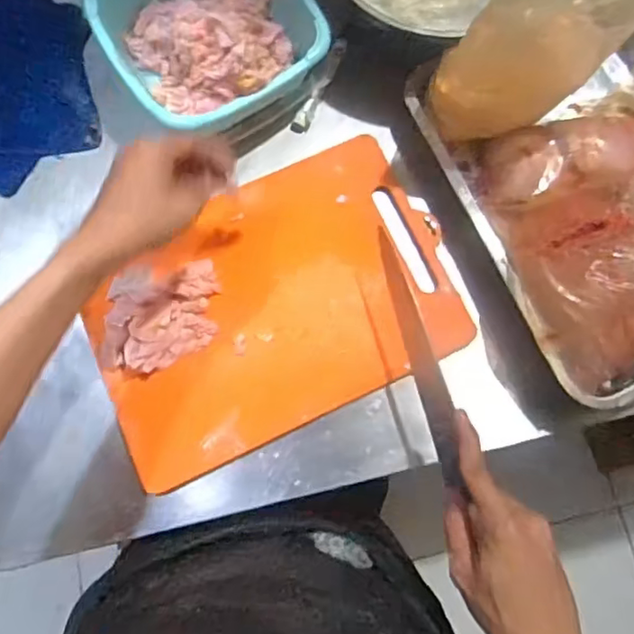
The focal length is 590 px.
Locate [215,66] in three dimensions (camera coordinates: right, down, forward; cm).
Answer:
(-10.2, -25.3, 57.6)

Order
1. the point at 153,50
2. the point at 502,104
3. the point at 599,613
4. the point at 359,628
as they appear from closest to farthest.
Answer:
the point at 359,628
the point at 502,104
the point at 153,50
the point at 599,613

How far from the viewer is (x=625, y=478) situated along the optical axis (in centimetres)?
139.4

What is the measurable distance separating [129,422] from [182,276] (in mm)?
146

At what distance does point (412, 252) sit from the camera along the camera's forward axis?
0.608 meters

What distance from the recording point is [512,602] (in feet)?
1.444

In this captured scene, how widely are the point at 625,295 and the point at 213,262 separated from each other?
1.250 feet

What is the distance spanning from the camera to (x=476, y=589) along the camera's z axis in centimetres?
45.8

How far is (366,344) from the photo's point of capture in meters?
0.594

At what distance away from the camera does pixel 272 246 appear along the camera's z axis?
60.6cm

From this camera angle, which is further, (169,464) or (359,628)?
(169,464)

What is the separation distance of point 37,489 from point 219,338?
21.7cm

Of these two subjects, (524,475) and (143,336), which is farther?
(524,475)

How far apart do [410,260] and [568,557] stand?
1.141 metres

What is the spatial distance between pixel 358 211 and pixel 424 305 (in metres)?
0.119

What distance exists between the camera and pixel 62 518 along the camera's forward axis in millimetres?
574

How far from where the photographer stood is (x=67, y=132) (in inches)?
24.81

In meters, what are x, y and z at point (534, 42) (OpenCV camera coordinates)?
(0.177, -0.223, 0.462)

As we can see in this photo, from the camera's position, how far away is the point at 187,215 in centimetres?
44.6

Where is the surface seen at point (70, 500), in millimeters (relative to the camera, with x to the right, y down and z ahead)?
(-231, 170, 578)

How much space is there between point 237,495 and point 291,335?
157 mm

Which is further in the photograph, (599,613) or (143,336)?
(599,613)

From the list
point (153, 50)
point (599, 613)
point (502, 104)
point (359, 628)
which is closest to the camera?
point (359, 628)
